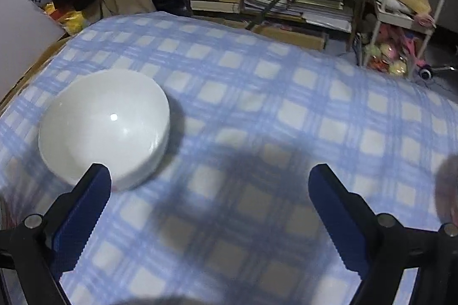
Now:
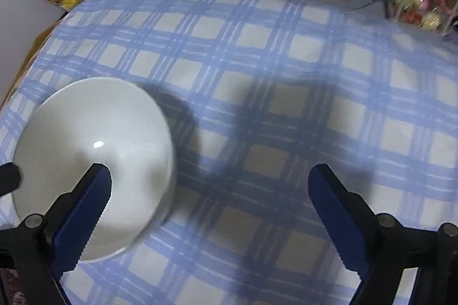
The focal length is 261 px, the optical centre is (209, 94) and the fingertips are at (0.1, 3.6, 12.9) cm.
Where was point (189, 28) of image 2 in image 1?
[184, 51]
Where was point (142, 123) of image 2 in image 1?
[148, 103]
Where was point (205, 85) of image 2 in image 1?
[192, 89]
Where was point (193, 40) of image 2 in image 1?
[187, 59]
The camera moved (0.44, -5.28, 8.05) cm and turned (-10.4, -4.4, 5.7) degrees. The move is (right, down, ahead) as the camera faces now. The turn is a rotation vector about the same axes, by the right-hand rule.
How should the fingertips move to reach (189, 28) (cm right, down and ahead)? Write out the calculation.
Match in image 1: (184, 51)
Lens distortion: small
With the camera's turn undone = (184, 51) rotated by (10.4, 4.4, -5.7) degrees = (197, 3)
Shift in y = 3 - 28 = -25 px
Pixels from centre = 3 - 94 = -91 px
Depth = (focal length · move down - pixels from centre · move ahead) / shift = (261 · (-5.28) - (-91) · 8.05) / (-25) = (-1378.08 - (-732.55)) / (-25) = -645.53 / (-25) = 25.8 cm
Right of the camera ≈ -2.0 cm
Down from the camera ≈ -6.7 cm
From the fingertips = (right, down, depth) - fingertips = (-2.0, -6.7, 25.8) - (0.1, 3.6, 12.9) = (-2.1, -10.3, 12.9) cm
Between the fingers? no
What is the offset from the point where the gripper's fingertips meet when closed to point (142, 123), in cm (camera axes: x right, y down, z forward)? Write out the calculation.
Match in image 1: (148, 103)
Lens distortion: small
With the camera's turn undone = (148, 103) rotated by (10.4, 4.4, -5.7) degrees = (167, 61)
Shift in y = 61 - 123 = -62 px
Pixels from centre = 61 - 94 = -33 px
Depth = (focal length · move down - pixels from centre · move ahead) / shift = (261 · (-5.28) - (-33) · 8.05) / (-62) = (-1378.08 - (-265.65)) / (-62) = -1112.43 / (-62) = 17.9 cm
Right of the camera ≈ -4.7 cm
Down from the camera ≈ 2.1 cm
From the fingertips = (right, down, depth) - fingertips = (-4.7, 2.1, 17.9) - (0.1, 3.6, 12.9) = (-4.8, -1.5, 5.0) cm
Between the fingers? no
